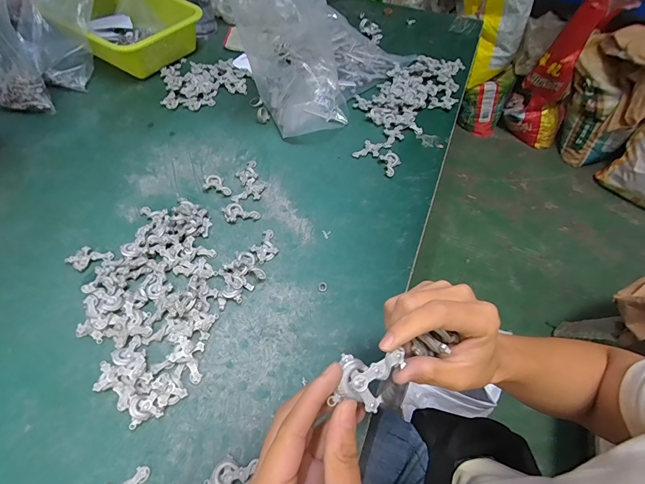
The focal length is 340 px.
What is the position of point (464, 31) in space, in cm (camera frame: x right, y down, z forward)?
(33.1, -49.0, 79.6)

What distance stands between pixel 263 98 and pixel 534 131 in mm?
1650

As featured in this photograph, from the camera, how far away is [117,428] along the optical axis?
0.319 meters

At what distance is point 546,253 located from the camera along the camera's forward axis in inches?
53.49

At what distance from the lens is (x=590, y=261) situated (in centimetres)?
137.6

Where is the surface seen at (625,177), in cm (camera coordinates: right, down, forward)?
(134.0, -28.6, 151.3)

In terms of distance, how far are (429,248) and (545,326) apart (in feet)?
1.535

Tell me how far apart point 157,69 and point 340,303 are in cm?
57.4

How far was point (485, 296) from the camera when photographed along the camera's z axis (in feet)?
4.034

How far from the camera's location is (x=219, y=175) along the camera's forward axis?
50.6 cm

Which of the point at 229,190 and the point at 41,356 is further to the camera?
the point at 229,190

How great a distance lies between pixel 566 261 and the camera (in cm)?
134.8

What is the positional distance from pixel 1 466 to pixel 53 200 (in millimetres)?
318

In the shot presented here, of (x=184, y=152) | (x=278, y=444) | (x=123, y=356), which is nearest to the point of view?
(x=278, y=444)

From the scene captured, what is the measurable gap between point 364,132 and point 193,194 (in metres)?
0.284

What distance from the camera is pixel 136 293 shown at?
388 millimetres

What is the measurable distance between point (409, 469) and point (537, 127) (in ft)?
5.992

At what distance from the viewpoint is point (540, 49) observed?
1.623 meters

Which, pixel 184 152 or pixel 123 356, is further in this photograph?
pixel 184 152

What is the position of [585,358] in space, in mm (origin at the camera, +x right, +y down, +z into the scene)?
(258, 114, 337)

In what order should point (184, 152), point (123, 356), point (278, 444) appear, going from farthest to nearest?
point (184, 152)
point (123, 356)
point (278, 444)

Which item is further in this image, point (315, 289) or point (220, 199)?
point (220, 199)

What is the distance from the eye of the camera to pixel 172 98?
59.9cm
